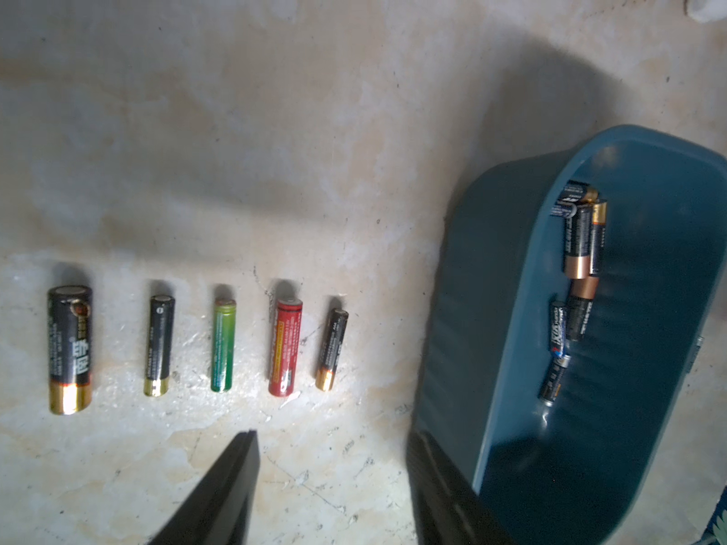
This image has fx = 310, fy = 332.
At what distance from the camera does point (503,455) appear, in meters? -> around 0.258 meters
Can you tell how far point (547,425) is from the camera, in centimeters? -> around 26.9 centimeters
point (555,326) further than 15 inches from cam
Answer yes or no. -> no
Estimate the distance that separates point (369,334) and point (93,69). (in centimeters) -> around 16.7 centimeters
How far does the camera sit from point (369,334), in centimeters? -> around 18.3 centimeters
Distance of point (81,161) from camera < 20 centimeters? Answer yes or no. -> yes
